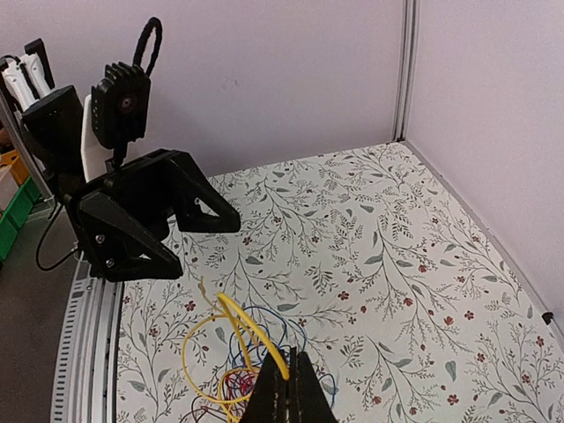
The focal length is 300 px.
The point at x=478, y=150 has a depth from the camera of twenty-one inches.
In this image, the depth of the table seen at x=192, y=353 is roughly sixteen inches.
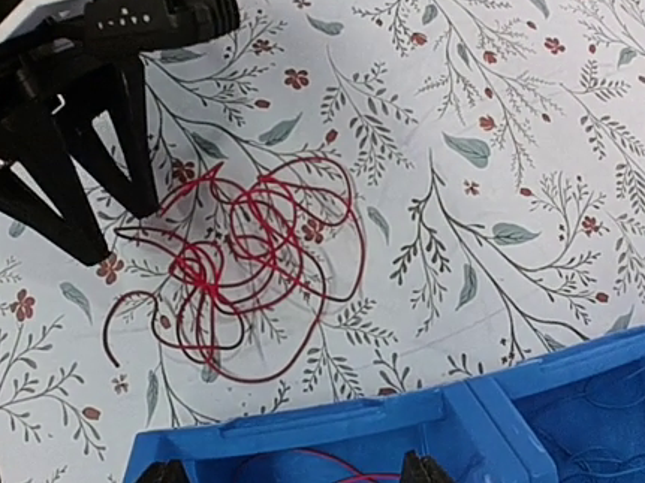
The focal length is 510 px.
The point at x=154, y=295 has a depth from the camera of eleven inches.
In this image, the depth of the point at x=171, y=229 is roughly eleven inches.
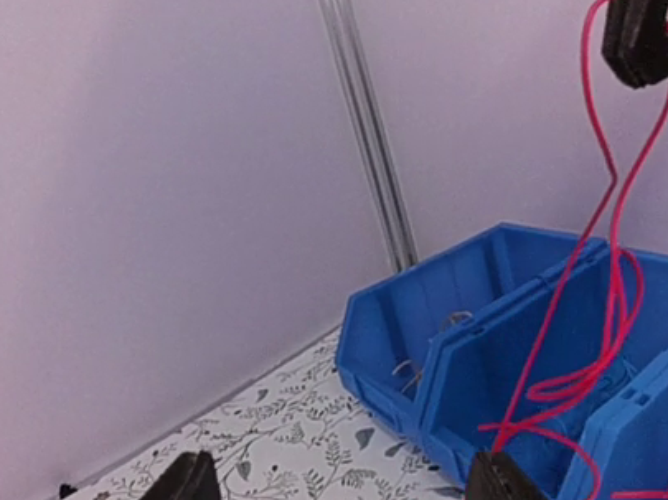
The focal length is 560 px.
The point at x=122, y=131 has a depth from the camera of twenty-three inches.
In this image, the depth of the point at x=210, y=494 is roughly four inches.
